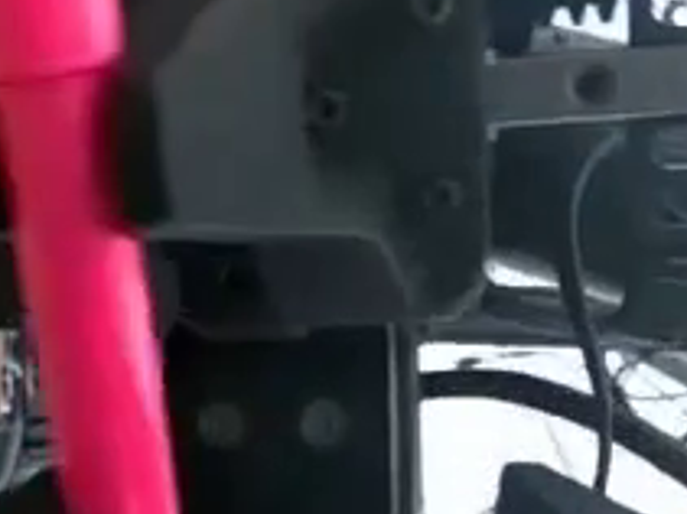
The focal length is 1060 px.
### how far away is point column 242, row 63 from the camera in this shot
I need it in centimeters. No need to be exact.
11 centimeters

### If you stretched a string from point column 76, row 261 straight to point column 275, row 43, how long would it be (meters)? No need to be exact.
0.04 meters

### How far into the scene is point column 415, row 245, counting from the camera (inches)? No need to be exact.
6 inches

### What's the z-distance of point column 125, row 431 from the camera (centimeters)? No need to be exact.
9 centimeters

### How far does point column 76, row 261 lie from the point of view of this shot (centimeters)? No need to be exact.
8 centimeters

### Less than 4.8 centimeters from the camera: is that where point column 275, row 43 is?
no

